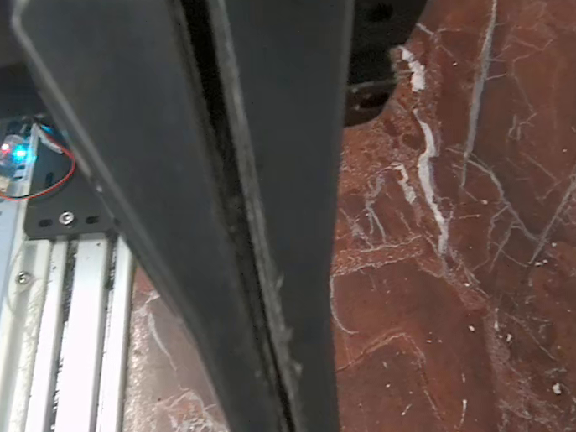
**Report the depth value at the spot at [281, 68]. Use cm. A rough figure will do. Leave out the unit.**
8

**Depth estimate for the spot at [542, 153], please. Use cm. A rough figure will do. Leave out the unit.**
45

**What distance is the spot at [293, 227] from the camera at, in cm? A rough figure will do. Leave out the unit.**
8

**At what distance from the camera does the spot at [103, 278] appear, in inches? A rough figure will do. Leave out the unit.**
17

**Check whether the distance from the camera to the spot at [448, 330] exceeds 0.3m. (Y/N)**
Y

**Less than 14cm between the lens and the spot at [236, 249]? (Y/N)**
Y

